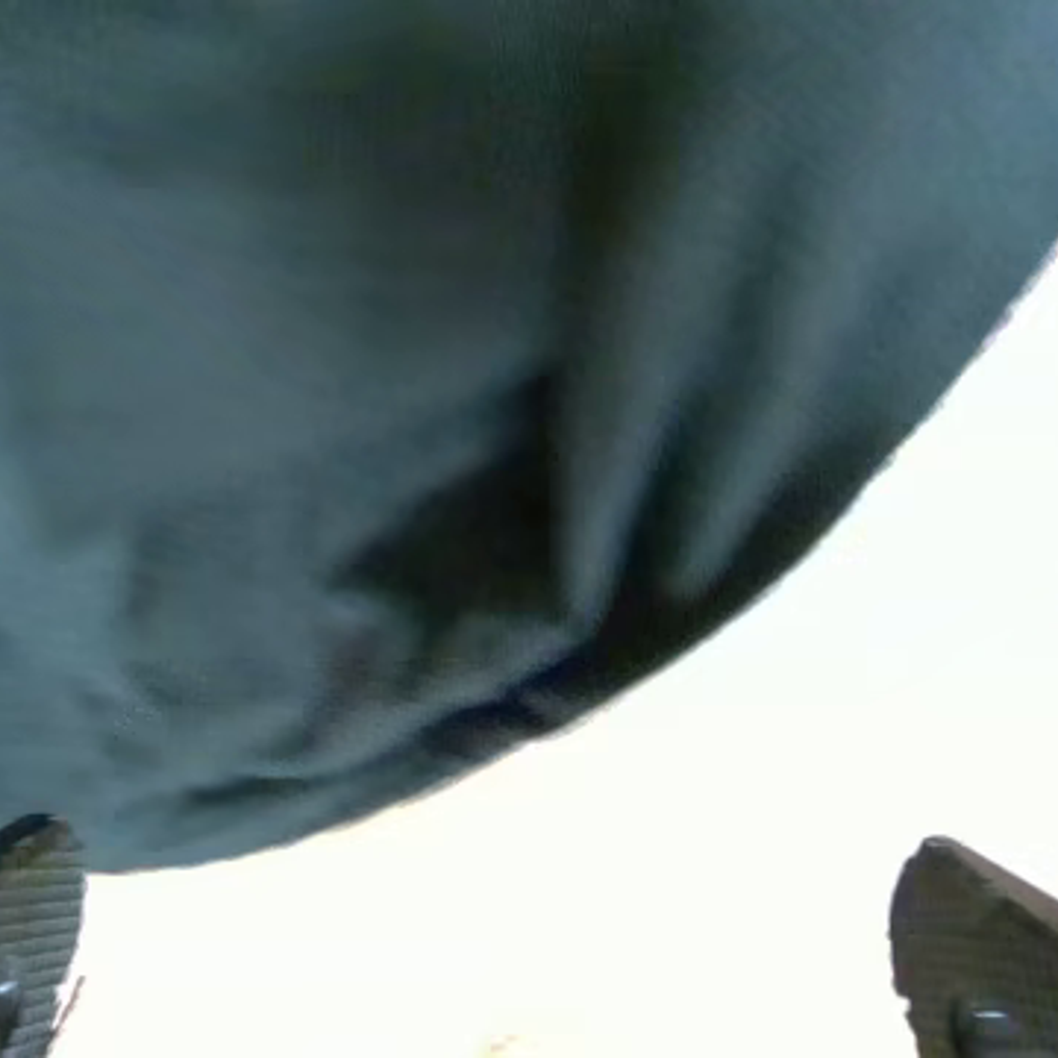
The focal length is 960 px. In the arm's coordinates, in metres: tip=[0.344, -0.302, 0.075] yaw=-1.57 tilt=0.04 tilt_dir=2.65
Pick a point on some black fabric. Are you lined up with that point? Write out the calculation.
Black fabric: pixel (227, 380)
Spot straight below the gripper: (499, 517)
Gap right in the image ≈ -0.043 m
Gap up in the image ≈ 0.025 m
Image right, in the arm's axes = (cos(yaw), sin(yaw)) = (cos(-1.57), sin(-1.57)) = (0.001, -1.000)
Image up, in the arm's axes = (-sin(yaw), cos(yaw)) = (1.000, 0.001)
Move = gap right × image right + gap up × image up = -0.043 × (0.001, -1.000) + 0.025 × (1.000, 0.001) = (0.025, 0.043) m
New position = tip + move = (0.344, -0.302) + (0.025, 0.043) = (0.369, -0.259) m
Distance to move = √(0.025² + 0.043²) = 0.050 m
Lined up (within 0.02 m)? 0.050 ≥ 0.02, so no
